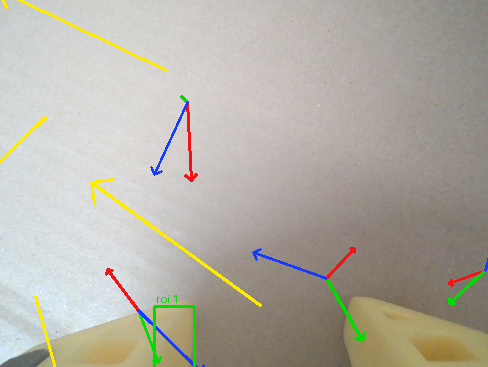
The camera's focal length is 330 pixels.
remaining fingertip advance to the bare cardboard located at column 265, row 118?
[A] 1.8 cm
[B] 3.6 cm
[B]
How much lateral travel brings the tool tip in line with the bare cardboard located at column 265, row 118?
Left by 0.2 cm
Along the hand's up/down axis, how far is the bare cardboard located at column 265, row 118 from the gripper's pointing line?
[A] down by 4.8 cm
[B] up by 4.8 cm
[B]
